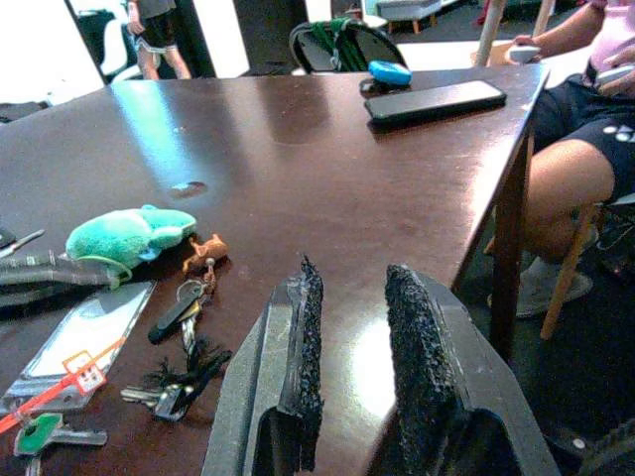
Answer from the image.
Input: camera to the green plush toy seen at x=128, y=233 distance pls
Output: ~304 mm
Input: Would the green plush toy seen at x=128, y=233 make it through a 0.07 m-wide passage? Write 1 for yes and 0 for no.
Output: 1
